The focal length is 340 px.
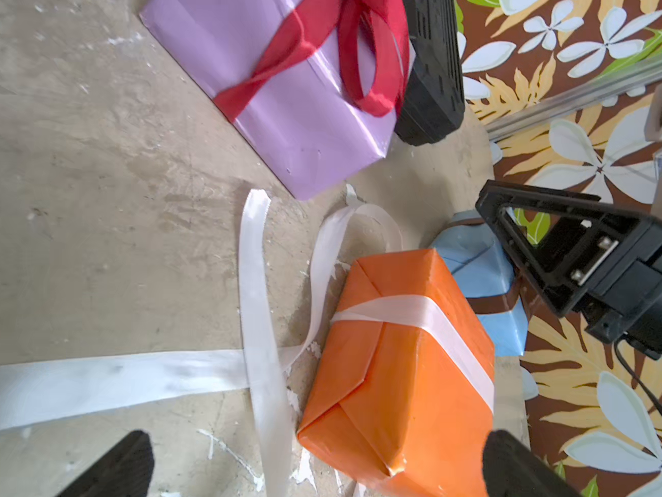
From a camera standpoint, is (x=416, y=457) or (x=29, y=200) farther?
(x=416, y=457)

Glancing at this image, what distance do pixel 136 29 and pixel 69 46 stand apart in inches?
1.50

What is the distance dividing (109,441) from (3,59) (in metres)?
0.152

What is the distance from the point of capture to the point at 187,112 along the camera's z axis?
19.7 centimetres

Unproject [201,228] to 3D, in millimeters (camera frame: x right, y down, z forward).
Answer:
(-73, -10, 191)

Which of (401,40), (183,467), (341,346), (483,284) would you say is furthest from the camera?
(483,284)

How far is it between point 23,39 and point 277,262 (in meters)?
0.157

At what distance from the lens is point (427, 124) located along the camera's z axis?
38.0cm

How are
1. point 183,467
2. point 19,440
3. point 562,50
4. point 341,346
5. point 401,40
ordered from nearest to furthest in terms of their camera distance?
1. point 19,440
2. point 183,467
3. point 401,40
4. point 341,346
5. point 562,50

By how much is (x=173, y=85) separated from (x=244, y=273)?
10.7cm

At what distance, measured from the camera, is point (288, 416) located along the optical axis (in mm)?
213

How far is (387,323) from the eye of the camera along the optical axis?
21.6 centimetres

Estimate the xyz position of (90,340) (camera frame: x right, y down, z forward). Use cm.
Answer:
(-10.1, 3.6, 14.1)

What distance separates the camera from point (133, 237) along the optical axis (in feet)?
0.529

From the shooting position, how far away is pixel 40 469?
0.398 feet

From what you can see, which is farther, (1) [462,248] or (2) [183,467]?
(1) [462,248]

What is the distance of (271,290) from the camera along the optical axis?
0.726 ft

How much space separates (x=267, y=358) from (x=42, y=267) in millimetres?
120

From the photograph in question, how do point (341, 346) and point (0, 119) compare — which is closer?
point (0, 119)

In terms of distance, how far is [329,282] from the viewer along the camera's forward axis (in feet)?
0.883

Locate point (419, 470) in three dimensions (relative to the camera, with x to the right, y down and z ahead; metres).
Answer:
(0.045, 0.108, 0.174)

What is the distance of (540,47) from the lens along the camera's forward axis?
0.644 m

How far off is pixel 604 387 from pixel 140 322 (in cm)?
79.6
